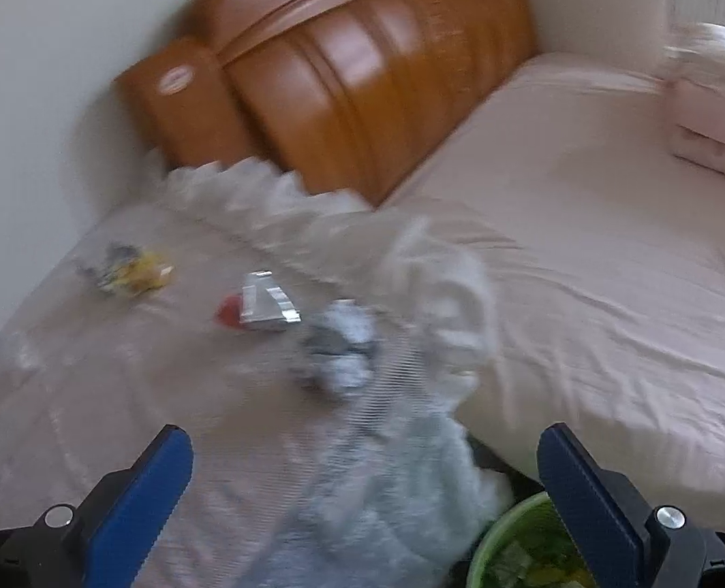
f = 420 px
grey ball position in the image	(x=341, y=345)
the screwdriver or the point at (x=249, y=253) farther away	not in the image
